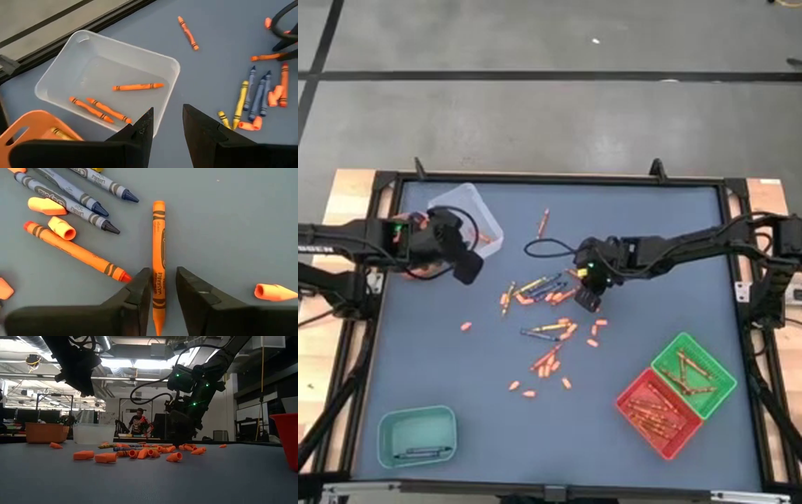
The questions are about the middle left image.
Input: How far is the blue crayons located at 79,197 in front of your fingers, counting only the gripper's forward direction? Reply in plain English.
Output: Depth-wise, along the approach, the blue crayons located at 79,197 lie in front of the fingers by 21 mm.
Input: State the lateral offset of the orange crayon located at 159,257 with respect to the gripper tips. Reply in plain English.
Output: Laterally, the orange crayon located at 159,257 lies away from the gripper tips by 3 mm to the left.
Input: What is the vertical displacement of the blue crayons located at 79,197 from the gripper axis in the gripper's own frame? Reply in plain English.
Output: Seen from the wrist camera, the blue crayons located at 79,197 sit off the gripper axis vertically, at 54 mm up.
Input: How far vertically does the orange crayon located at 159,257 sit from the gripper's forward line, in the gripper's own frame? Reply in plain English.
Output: In the tool frame, the up-or-down offset from the tool line to the orange crayon located at 159,257 is 16 mm up.
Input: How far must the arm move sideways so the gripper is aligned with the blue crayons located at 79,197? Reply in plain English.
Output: The TCP must translate sideways to align with the blue crayons located at 79,197, by 61 mm to the left.
